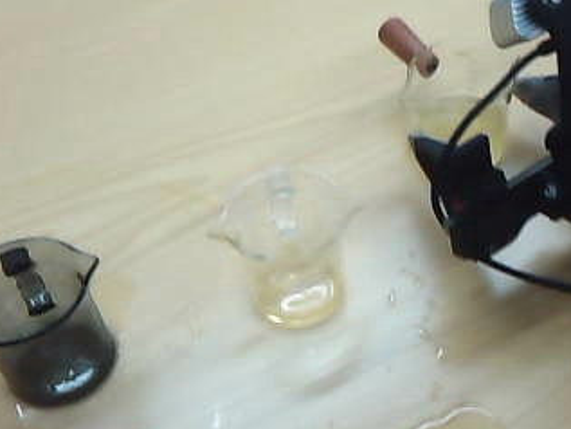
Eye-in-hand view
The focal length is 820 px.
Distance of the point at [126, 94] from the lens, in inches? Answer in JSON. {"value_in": 21.7}
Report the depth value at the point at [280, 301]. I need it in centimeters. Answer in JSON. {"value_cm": 42.6}
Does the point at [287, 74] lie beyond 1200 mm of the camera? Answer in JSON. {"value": false}
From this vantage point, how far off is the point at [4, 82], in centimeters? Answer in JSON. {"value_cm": 57.0}
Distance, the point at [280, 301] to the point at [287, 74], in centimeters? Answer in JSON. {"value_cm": 18.6}
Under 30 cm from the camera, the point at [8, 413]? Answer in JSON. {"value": false}
